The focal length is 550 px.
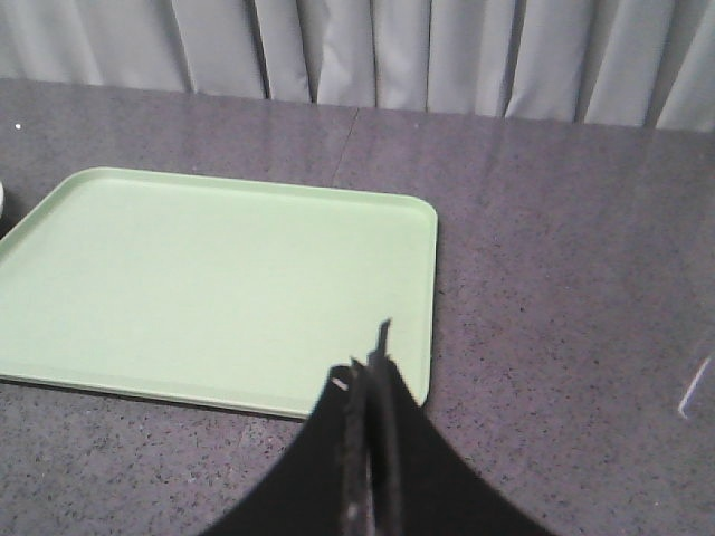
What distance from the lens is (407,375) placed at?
39.0 centimetres

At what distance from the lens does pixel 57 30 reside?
29.86 inches

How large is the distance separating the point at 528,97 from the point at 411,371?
0.478m

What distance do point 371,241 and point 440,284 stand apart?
0.252 feet

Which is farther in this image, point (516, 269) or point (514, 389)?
point (516, 269)

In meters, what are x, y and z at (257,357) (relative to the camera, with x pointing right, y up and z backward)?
(-0.070, -0.074, -0.397)

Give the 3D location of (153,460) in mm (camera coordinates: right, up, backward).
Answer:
(-123, -126, -340)

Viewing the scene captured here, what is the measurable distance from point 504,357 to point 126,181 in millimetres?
415

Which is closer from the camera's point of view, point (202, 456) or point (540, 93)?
point (202, 456)

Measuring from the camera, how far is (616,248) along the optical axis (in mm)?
514

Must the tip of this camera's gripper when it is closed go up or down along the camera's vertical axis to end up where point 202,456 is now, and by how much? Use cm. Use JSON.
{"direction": "down", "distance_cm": 9.3}

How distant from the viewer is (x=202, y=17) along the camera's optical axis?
70.8cm

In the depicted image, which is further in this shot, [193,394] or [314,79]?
[314,79]

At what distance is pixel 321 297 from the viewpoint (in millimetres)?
445

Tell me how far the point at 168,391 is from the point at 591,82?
627mm

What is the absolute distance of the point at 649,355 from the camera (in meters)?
0.413

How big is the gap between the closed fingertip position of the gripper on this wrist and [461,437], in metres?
0.264

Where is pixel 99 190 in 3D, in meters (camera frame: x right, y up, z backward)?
(-0.258, 0.066, -0.564)

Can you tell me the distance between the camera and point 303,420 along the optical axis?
14.30 inches

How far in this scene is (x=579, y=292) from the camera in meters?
0.466

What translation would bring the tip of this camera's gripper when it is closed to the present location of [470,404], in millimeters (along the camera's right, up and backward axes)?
(77, -70, -260)

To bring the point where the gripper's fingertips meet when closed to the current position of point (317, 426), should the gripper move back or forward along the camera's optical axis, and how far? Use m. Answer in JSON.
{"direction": "back", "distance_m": 0.029}

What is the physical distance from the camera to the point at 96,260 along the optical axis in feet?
1.560

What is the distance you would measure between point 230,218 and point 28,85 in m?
0.471

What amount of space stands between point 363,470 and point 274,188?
486 millimetres

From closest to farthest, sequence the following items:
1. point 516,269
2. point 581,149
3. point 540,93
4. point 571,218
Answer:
point 516,269 → point 571,218 → point 581,149 → point 540,93

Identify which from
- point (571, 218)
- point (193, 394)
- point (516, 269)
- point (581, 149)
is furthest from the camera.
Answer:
point (581, 149)
